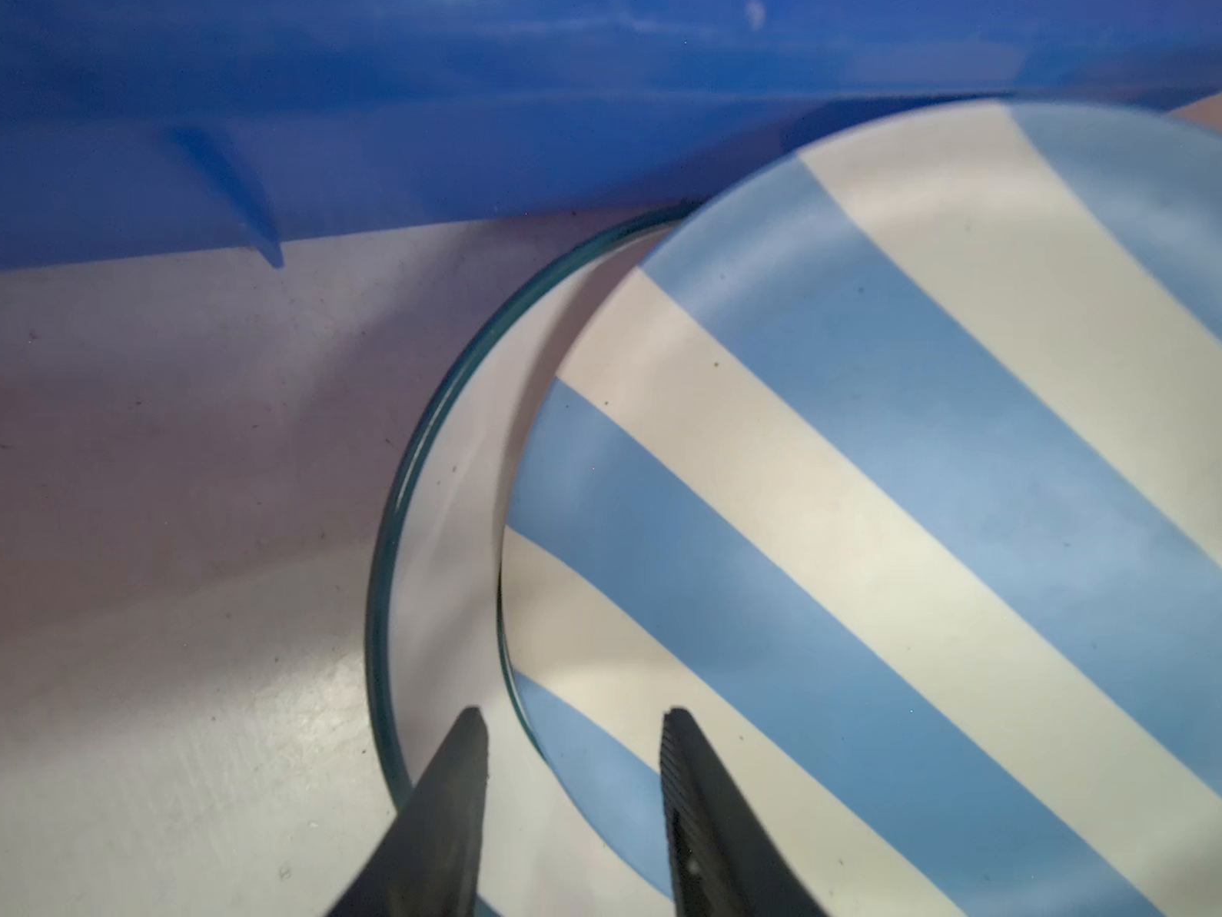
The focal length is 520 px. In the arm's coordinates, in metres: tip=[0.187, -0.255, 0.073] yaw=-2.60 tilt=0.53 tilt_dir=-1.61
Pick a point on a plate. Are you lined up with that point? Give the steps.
Plate: at (916, 415)
Going straight down, the gripper lands at: (521, 658)
Gap right in the image ≈ 0.076 m
Gap up in the image ≈ 0.056 m
Image right, in the arm's axes = (cos(yaw), sin(yaw)) = (cos(-2.60), sin(-2.60)) = (-0.857, -0.516)
Image up, in the arm's axes = (-sin(yaw), cos(yaw)) = (0.516, -0.857)
Move = gap right × image right + gap up × image up = 0.076 × (-0.857, -0.516) + 0.056 × (0.516, -0.857) = (-0.036, -0.087) m
New position = tip + move = (0.187, -0.255) + (-0.036, -0.087) = (0.151, -0.342) m
Distance to move = √((-0.036)² + (-0.087)²) = 0.094 m
Lined up (within 0.02 m)? 0.094 ≥ 0.02, so no
